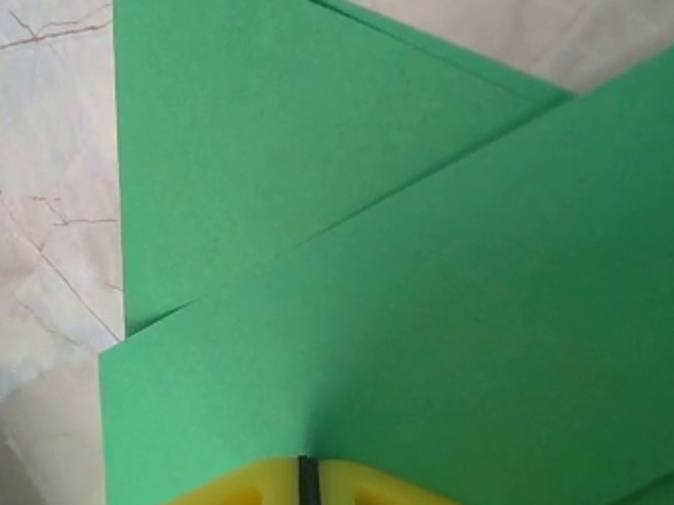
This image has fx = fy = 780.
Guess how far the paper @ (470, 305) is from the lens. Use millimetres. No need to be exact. ~68 mm
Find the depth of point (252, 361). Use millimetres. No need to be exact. ~92 mm
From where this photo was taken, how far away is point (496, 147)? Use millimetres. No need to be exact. ~60 mm
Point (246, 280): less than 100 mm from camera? Yes
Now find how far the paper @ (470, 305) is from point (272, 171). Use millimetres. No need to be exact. ~25 mm
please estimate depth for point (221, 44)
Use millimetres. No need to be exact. ~78 mm
